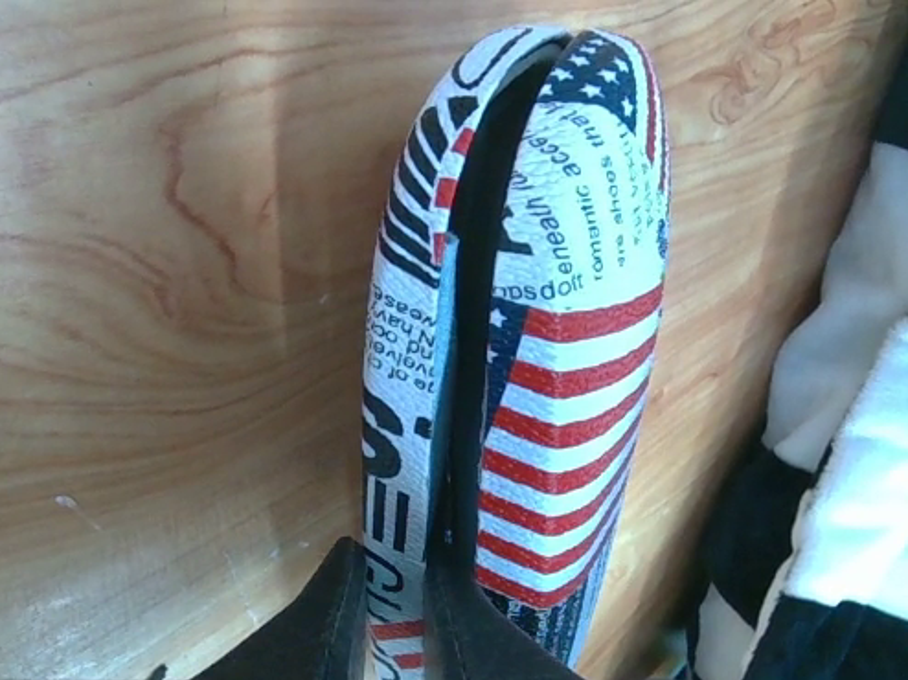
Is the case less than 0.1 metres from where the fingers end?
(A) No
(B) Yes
(B)
